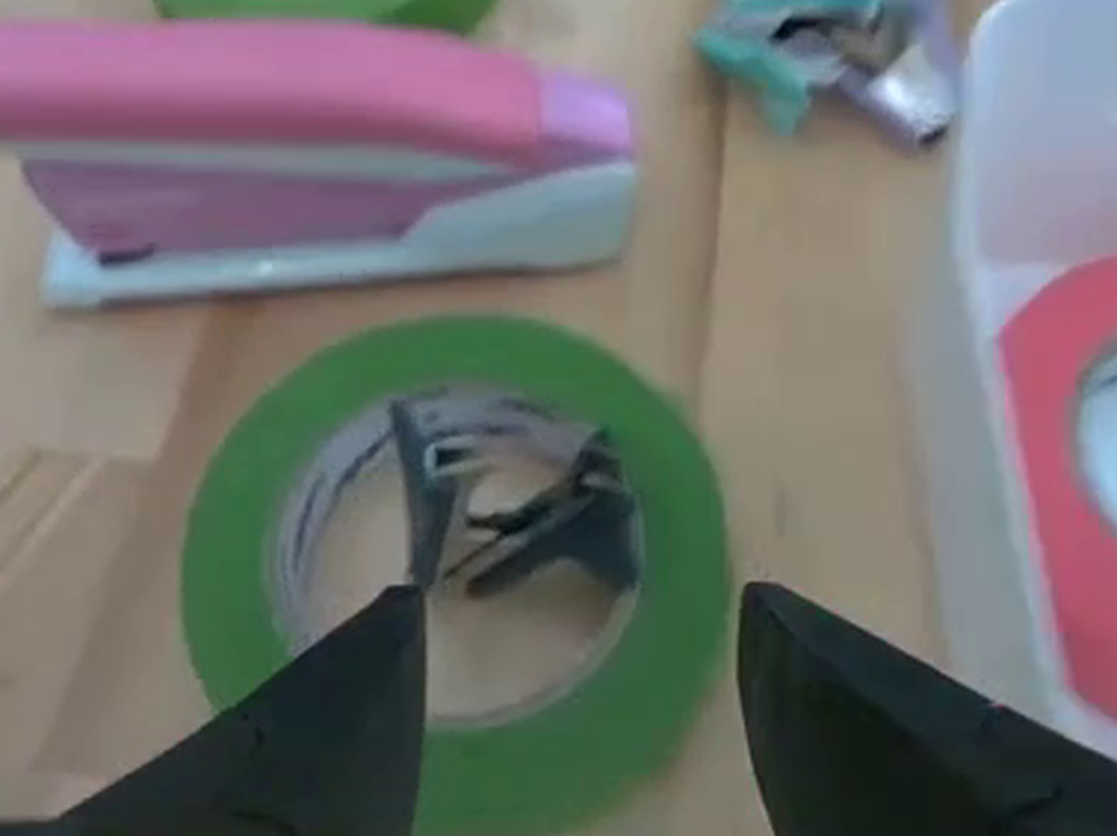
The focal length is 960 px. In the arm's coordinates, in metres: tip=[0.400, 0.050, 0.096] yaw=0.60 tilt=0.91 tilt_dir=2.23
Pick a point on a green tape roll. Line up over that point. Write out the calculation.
Green tape roll: pixel (530, 775)
Going straight down, the gripper lands at: (591, 793)
Gap right in the picture ≈ -0.011 m
Gap up in the picture ≈ 0.003 m
Picture right, in the arm's axes = (cos(yaw), sin(yaw)) = (cos(0.60), sin(0.60)) = (0.825, 0.565)
Picture up, in the arm's axes = (-sin(yaw), cos(yaw)) = (-0.565, 0.825)
Move = gap right × picture right + gap up × picture up = -0.011 × (0.825, 0.565) + 0.003 × (-0.565, 0.825) = (-0.011, -0.004) m
Target = tip + move = (0.400, 0.050) + (-0.011, -0.004) = (0.389, 0.046) m
Distance to move = √((-0.011)² + (-0.004)²) = 0.012 m
Lined up already (within 0.02 m)? 0.012 < 0.02, so yes
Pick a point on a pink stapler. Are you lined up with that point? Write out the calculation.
Pink stapler: pixel (261, 158)
Going straight down, the gripper lands at: (591, 793)
Gap right in the picture ≈ -0.073 m
Gap up in the picture ≈ 0.141 m
Picture right, in the arm's axes = (cos(yaw), sin(yaw)) = (cos(0.60), sin(0.60)) = (0.825, 0.565)
Picture up, in the arm's axes = (-sin(yaw), cos(yaw)) = (-0.565, 0.825)
Move = gap right × picture right + gap up × picture up = -0.073 × (0.825, 0.565) + 0.141 × (-0.565, 0.825) = (-0.140, 0.075) m
Target = tip + move = (0.400, 0.050) + (-0.140, 0.075) = (0.260, 0.125) m
Distance to move = √((-0.140)² + 0.075²) = 0.159 m
Lined up (within 0.02 m)? 0.159 ≥ 0.02, so no
